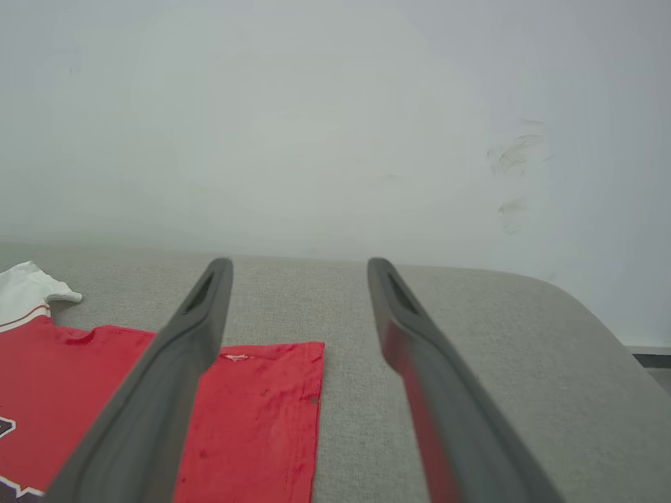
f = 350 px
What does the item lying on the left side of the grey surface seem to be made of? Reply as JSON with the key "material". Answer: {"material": "fabric"}
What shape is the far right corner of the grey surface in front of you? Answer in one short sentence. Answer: The far right corner is rounded in a smooth curve.
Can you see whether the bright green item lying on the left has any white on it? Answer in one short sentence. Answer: The item on the left is red rather than green, and it does have white on it.
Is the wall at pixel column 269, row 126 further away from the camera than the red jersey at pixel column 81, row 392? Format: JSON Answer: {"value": true}
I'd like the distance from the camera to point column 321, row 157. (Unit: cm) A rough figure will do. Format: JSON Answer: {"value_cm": 60}
